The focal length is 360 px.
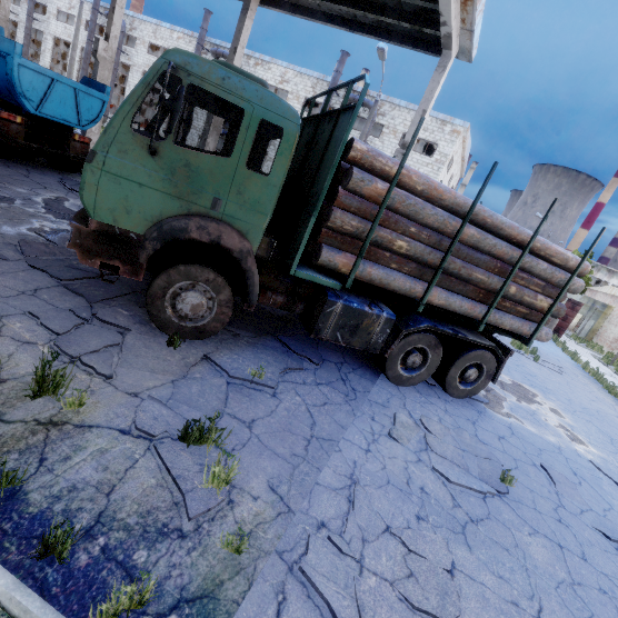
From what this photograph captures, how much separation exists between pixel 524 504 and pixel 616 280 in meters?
69.3

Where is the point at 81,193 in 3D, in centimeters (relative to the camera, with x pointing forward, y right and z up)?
(437, -277, 140)

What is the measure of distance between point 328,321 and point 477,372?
3936 mm

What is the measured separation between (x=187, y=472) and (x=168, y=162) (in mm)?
3601

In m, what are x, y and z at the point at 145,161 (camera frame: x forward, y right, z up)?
(4.40, -2.01, 1.81)

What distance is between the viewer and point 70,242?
456 centimetres

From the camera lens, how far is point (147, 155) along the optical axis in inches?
172

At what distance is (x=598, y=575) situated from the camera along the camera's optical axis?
14.2 ft

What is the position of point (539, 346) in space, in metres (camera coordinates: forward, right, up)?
(19.83, 12.96, -2.10)

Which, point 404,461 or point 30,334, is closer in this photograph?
point 30,334

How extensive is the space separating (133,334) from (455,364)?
602 cm

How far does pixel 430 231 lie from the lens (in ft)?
19.2

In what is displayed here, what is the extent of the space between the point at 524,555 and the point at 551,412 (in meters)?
6.75

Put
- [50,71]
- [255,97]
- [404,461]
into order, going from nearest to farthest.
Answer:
1. [255,97]
2. [404,461]
3. [50,71]

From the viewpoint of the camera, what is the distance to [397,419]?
575 centimetres

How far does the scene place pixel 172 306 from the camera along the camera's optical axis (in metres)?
5.34

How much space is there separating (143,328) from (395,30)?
11.5 metres

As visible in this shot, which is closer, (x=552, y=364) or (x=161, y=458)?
(x=161, y=458)

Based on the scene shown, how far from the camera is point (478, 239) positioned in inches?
235

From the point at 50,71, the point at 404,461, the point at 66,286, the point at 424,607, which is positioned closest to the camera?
the point at 424,607

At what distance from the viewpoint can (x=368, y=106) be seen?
27.0 meters

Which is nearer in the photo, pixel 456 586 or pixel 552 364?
pixel 456 586

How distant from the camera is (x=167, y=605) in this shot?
2387 mm
